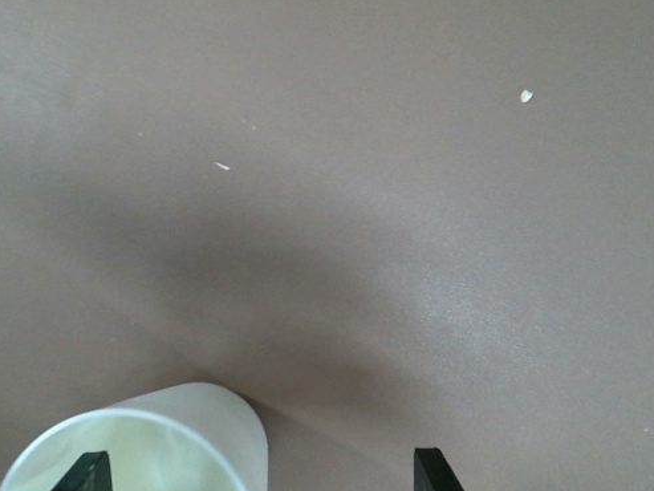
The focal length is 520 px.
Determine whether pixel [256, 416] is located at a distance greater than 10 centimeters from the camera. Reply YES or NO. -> YES
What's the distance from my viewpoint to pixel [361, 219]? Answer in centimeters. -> 21.2 centimeters.
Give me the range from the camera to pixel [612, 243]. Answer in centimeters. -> It's about 20.9 centimeters away.
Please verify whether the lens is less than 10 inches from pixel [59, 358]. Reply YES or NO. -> YES
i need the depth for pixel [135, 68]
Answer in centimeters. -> About 21.8 centimeters.
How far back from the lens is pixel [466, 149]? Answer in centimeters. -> The camera is 21.3 centimeters from pixel [466, 149].
